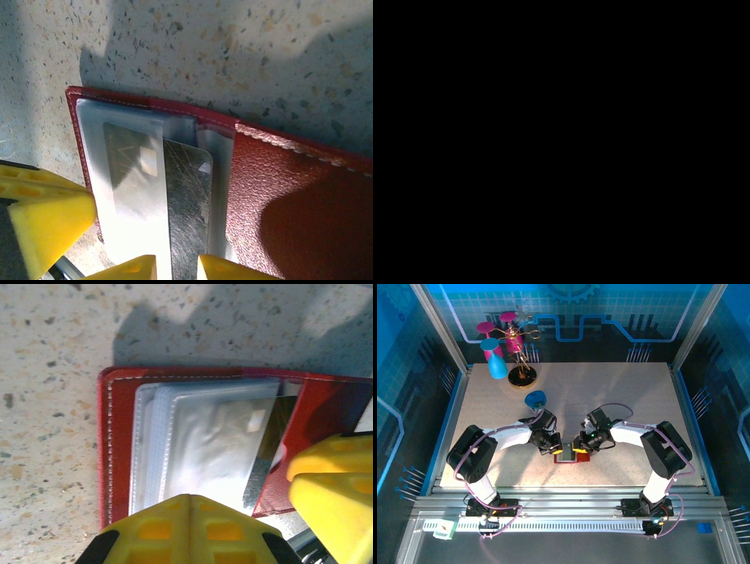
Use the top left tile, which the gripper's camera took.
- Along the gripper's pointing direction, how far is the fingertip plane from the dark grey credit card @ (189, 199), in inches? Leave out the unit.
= 0.6
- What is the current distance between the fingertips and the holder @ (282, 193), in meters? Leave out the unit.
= 0.044
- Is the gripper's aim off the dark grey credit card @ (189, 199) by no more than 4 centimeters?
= yes
